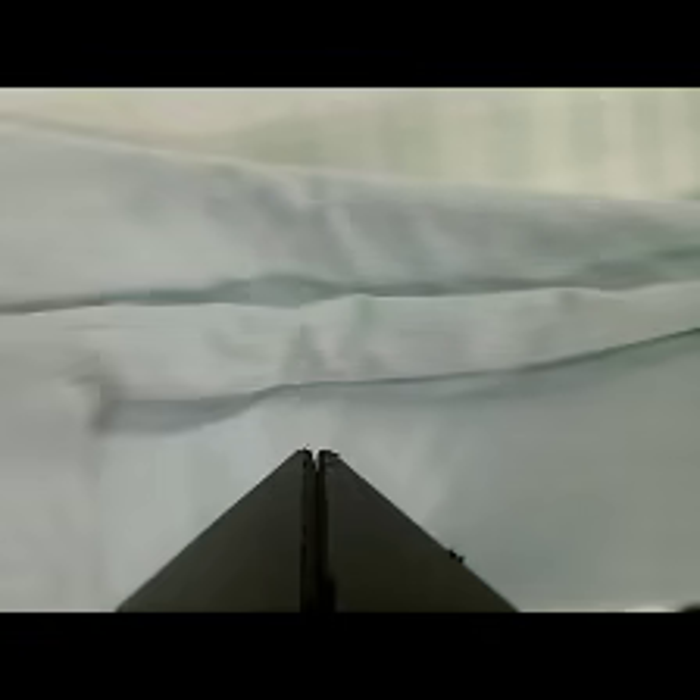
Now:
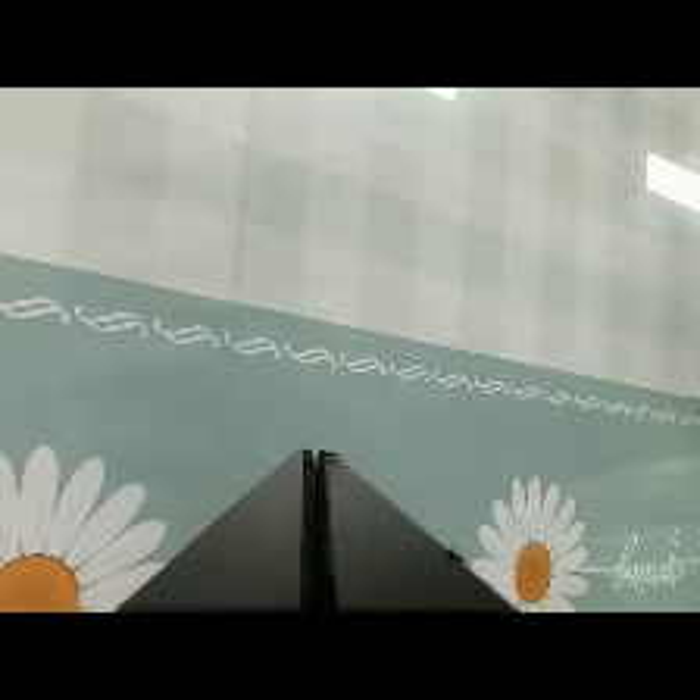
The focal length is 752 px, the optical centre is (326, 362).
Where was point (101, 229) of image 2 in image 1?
out of view
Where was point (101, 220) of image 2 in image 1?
out of view
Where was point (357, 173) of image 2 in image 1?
out of view
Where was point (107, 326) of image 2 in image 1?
out of view
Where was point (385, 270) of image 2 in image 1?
out of view
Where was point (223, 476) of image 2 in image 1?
out of view
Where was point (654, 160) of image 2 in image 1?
out of view
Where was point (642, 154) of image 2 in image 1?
out of view
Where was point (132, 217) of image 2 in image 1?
out of view
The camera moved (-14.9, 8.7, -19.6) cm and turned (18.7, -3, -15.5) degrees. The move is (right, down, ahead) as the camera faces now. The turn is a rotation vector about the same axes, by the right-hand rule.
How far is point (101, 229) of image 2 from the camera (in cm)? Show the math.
Same point in image 1: out of view, so can't triangulate
Estimated depth ≈ 31.1 cm
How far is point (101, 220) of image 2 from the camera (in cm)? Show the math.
Same point in image 1: out of view, so can't triangulate
Estimated depth ≈ 31.1 cm
